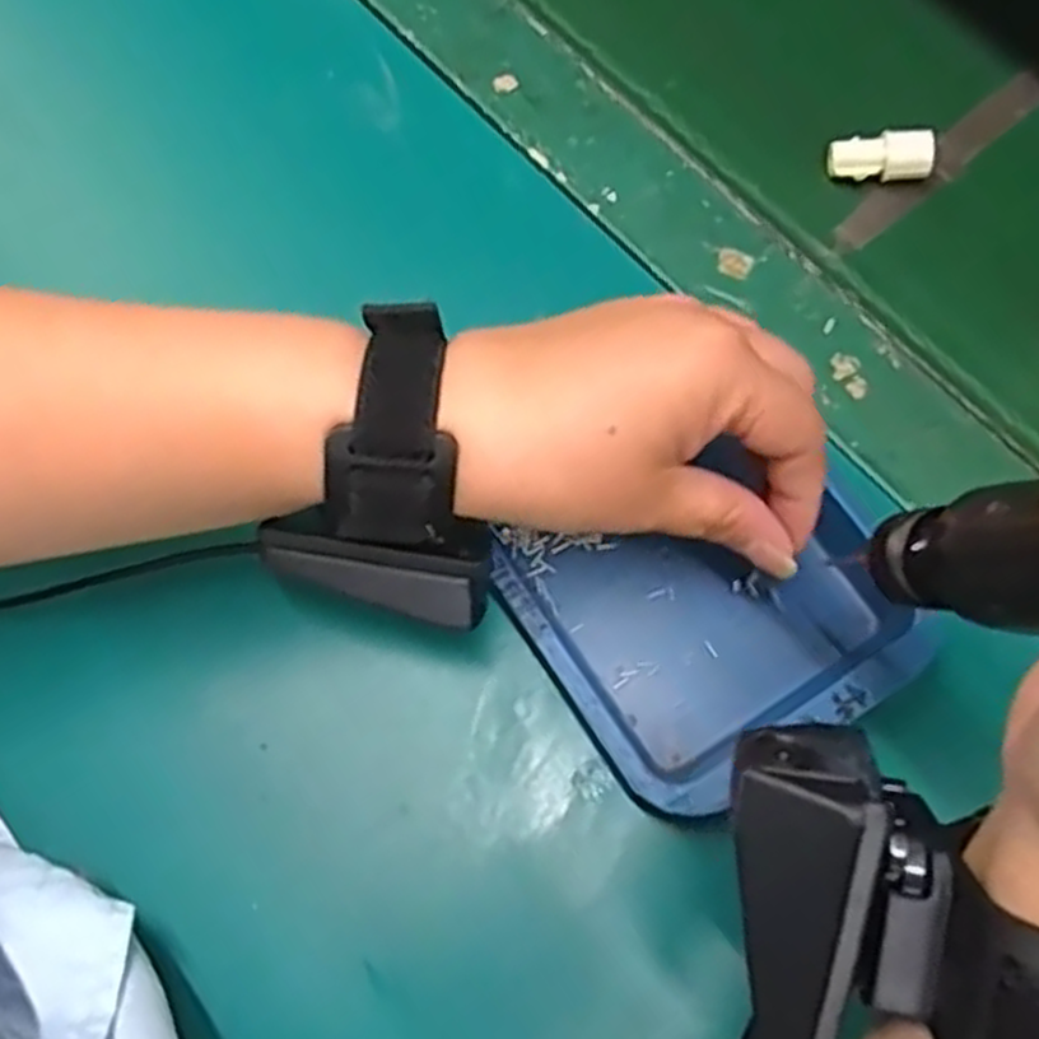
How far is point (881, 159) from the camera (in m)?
0.42
